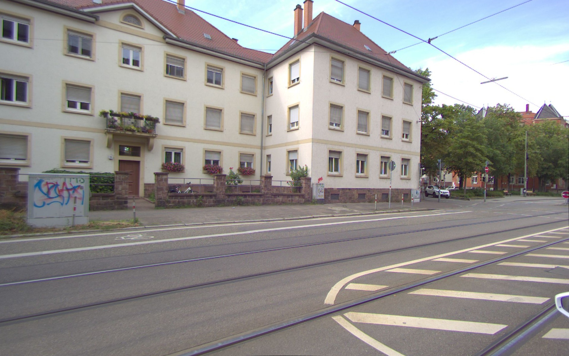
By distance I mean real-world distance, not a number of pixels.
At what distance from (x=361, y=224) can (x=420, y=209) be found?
913 cm

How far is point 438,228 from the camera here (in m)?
9.90

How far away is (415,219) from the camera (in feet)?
40.1

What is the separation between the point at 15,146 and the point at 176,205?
952 cm

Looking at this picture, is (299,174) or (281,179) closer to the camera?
(299,174)

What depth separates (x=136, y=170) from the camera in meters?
18.6

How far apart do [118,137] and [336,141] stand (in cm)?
1391

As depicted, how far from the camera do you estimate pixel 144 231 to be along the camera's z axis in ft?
26.7

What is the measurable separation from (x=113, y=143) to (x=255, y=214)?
1114 cm

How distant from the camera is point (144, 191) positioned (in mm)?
18681

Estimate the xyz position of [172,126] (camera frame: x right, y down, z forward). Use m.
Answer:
(-7.66, -3.43, 19.56)

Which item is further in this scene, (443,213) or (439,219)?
(443,213)

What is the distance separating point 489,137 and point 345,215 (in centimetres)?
4666

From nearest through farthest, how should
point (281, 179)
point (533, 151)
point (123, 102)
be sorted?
1. point (123, 102)
2. point (281, 179)
3. point (533, 151)

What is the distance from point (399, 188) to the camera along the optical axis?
24.1 meters

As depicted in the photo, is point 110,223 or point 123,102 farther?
point 123,102

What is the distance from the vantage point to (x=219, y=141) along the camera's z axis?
21.5 meters

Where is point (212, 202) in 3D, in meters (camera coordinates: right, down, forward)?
(-3.81, 1.09, 15.00)

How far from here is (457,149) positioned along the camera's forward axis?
39623 millimetres

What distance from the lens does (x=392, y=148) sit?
2348 cm

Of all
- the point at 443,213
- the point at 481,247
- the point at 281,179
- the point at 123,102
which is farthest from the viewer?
the point at 281,179

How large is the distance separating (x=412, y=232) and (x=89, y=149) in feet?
57.7

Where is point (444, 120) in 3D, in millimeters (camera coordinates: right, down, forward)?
(15956, -5786, 29595)
